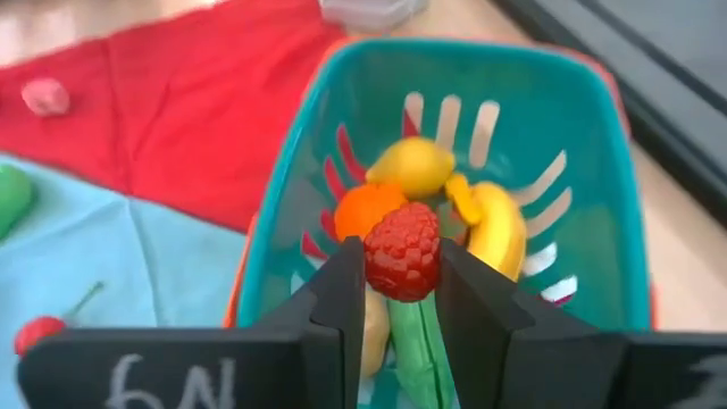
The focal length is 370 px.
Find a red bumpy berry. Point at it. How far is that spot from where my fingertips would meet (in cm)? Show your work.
Where the fingertips would meet: at (398, 265), depth ≈ 10.9 cm
Red bumpy berry: at (400, 250), depth ≈ 9.8 cm
Ahead = object depth - fingertip depth = 9.8 - 10.9 = -1.1 cm
Right of the fingertips ≈ -0.1 cm
Down from the fingertips ≈ -0.6 cm
Distance = sqrt(ahead^2 + right^2 + down^2) = sqrt((-1.1)^2 + (-0.1)^2 + (-0.6)^2) = 1.3 cm
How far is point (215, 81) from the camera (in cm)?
35.3
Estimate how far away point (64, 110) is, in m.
0.342
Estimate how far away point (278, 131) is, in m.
0.319
